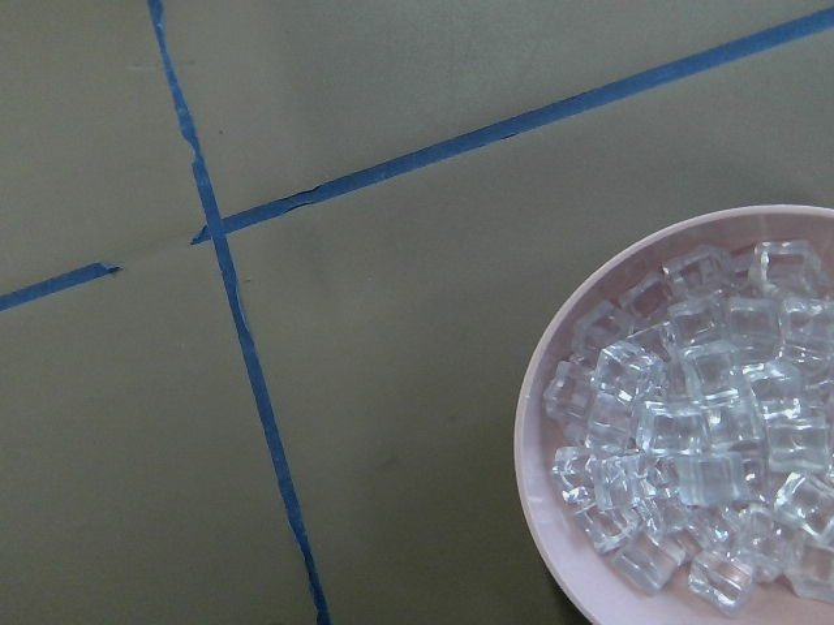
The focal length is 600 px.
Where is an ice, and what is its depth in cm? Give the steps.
Pixel: (719, 580)
Edges: (692, 560), (748, 598)
Apparent span = sqrt((748 - 692)**2 + (598 - 560)**2) = 68 px
Actual span ~ 3.1 cm
Distance = focal length * actual span / apparent span = 600 * 3.1 / 68 = 27.4 cm
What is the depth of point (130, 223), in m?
0.400
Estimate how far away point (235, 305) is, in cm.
38.8
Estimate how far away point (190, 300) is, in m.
0.394
